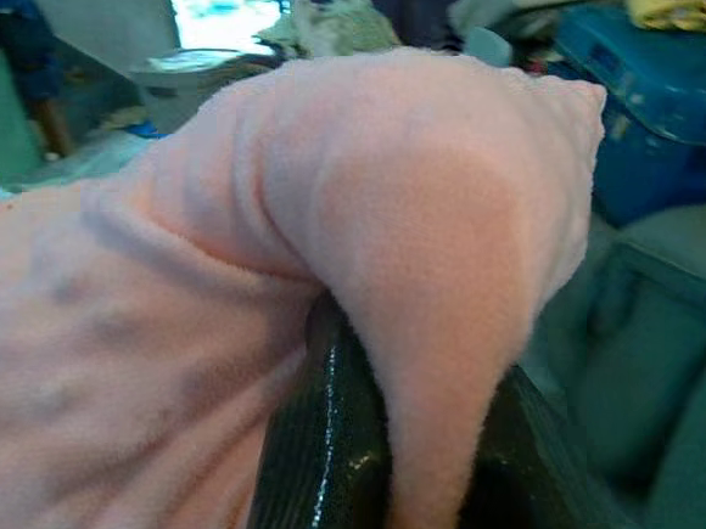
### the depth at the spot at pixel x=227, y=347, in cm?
9.6

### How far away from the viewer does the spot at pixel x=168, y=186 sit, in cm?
10.0

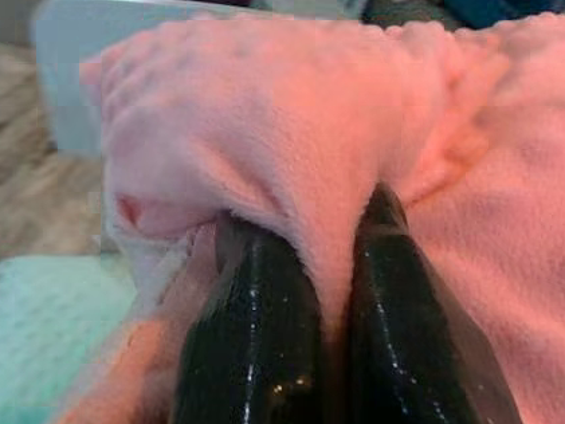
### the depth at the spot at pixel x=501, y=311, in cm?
8.9

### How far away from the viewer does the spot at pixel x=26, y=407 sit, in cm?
44.7

